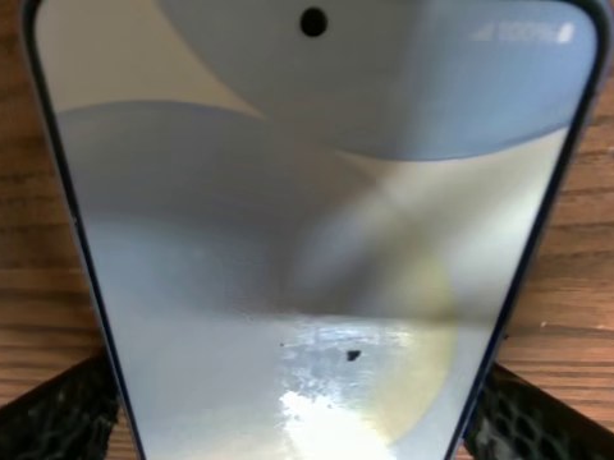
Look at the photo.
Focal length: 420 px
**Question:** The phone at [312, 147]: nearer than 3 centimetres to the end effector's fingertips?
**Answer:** No.

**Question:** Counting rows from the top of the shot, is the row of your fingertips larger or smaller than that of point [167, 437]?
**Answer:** Smaller.

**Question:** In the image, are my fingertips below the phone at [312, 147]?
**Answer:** Yes.

